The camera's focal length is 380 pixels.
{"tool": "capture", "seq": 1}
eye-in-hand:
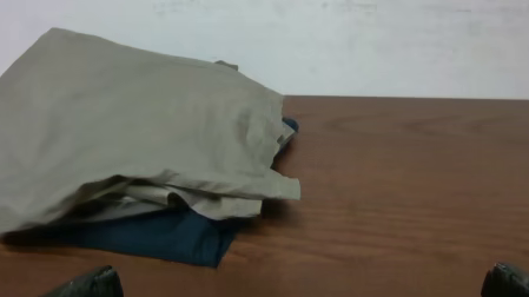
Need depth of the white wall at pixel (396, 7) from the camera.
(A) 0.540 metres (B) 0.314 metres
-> A
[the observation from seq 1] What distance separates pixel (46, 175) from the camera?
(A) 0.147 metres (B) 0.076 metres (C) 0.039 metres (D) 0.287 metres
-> D
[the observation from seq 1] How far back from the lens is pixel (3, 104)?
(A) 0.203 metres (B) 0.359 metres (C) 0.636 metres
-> B
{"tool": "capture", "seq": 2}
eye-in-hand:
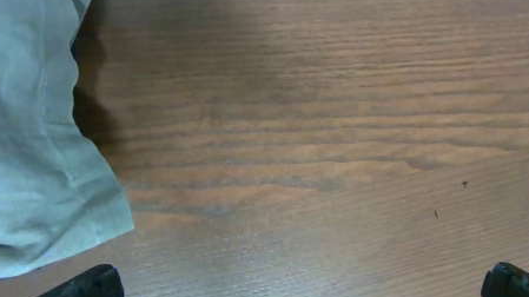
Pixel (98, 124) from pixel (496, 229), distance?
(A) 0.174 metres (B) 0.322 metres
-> B
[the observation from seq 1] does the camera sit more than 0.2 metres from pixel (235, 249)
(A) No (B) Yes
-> B
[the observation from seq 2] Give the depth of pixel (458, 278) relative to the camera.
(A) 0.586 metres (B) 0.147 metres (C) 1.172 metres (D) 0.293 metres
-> D
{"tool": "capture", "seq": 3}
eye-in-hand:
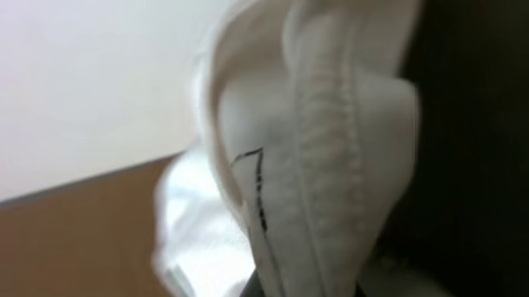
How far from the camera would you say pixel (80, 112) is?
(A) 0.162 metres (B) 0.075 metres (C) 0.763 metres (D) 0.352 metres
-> D
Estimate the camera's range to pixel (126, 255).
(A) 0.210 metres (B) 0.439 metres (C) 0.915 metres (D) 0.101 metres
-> B
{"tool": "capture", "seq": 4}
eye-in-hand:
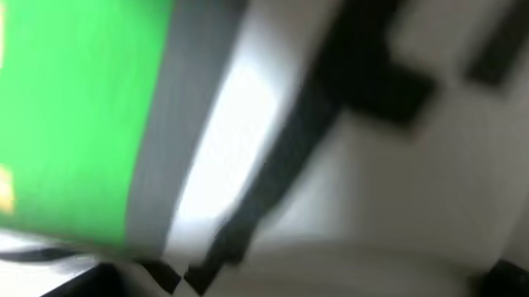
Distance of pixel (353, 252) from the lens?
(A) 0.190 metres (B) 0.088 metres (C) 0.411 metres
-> B
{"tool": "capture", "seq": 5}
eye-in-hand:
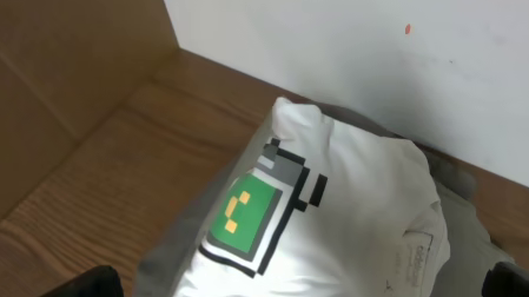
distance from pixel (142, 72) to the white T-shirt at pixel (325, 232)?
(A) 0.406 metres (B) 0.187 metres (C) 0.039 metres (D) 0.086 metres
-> A
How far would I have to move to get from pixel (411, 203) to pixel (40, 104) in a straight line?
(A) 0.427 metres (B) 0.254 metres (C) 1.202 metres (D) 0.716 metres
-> A
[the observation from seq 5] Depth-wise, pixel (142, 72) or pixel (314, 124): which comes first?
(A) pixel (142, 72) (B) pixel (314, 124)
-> B
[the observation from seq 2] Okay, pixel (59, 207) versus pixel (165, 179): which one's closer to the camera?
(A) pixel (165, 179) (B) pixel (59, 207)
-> B
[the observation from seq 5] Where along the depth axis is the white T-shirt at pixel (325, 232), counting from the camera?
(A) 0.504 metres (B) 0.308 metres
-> B
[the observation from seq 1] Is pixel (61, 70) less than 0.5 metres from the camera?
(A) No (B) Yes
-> B
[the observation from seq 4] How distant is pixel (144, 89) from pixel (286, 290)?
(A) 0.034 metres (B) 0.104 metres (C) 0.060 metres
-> C
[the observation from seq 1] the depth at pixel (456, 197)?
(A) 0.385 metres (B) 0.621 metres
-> A
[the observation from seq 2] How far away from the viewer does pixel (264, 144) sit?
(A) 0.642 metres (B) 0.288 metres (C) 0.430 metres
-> B
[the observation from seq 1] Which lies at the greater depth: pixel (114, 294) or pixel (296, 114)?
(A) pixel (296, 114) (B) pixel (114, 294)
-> A
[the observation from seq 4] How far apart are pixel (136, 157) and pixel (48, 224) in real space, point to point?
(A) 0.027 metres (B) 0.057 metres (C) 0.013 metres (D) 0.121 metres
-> A
